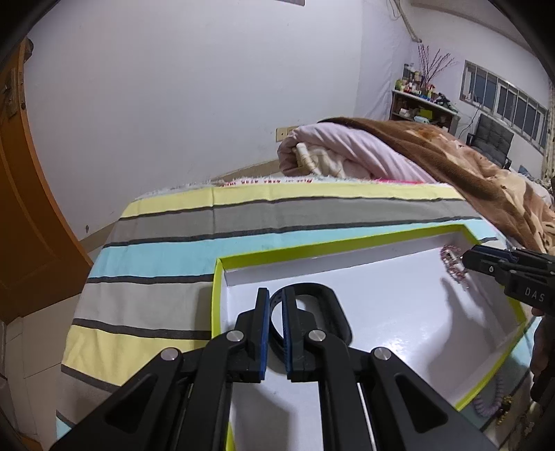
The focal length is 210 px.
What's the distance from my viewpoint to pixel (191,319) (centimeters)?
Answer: 14
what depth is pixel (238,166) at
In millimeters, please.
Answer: 1195
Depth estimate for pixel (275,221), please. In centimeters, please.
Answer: 23
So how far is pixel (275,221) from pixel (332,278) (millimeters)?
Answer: 89
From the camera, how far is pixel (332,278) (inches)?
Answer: 7
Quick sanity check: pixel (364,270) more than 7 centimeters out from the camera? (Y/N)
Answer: Y.
